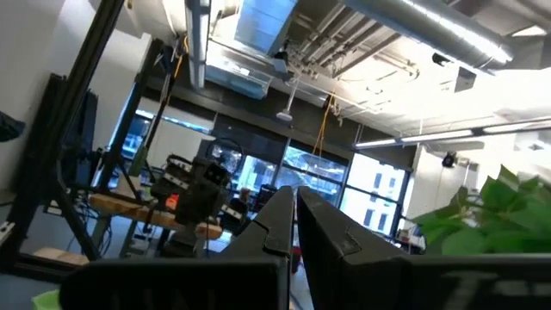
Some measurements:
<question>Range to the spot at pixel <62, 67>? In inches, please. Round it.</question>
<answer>136 in</answer>
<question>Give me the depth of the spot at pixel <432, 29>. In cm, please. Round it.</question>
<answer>196 cm</answer>
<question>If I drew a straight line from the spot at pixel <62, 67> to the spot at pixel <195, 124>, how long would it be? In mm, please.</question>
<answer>1959 mm</answer>
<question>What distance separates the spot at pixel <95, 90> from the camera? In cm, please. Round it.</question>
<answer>367 cm</answer>
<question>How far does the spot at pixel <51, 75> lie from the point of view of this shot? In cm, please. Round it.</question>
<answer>334 cm</answer>
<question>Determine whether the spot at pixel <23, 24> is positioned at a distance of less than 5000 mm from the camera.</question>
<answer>yep</answer>
